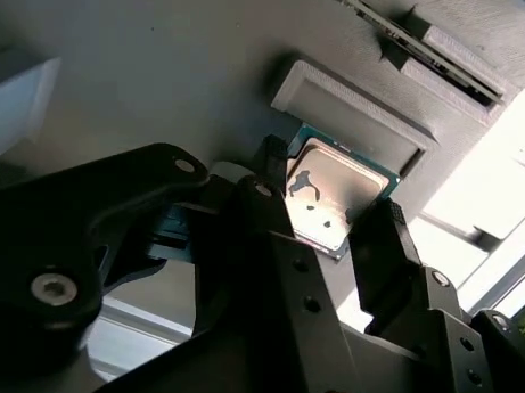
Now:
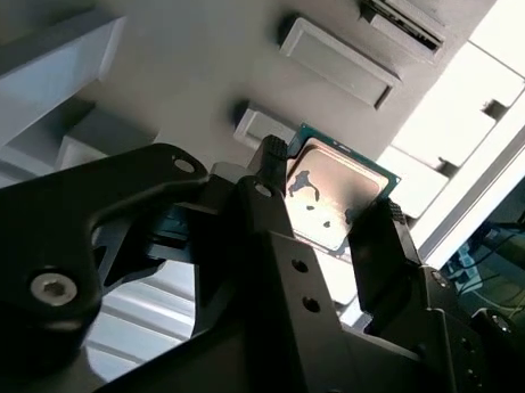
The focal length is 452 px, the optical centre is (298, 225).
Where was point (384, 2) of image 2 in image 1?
[420, 42]
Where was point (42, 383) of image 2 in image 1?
on the gripper
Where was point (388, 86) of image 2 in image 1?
[420, 149]
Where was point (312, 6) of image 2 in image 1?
[316, 43]
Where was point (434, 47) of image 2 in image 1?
[489, 102]
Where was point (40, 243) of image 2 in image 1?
on the gripper
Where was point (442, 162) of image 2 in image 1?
[481, 233]
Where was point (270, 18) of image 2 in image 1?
[257, 60]
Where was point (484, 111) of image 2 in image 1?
out of view
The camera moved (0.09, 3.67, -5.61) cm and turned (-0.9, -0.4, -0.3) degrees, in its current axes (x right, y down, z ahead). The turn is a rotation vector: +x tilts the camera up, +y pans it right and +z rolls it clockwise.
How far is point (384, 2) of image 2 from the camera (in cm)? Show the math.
Match in image 1: (420, 42)
Lens distortion: small
With the camera's turn undone = (420, 42) rotated by (0.9, 0.4, 0.3) degrees = (425, 34)
Parallax in x = 425 - 384 = 41 px
Pixels from centre = 425 - 298 = 127 px
Depth = (focal length * move right - pixels from centre * move ahead) / parallax = (452 * 0.09 - 127 * (-5.61)) / 41 = (40.68 - (-712.47)) / 41 = 753.15 / 41 = 18.4 cm
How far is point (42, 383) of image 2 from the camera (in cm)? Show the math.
Match in image 1: it moves with the camera, so can't triangulate
Depth: about 6.3 cm
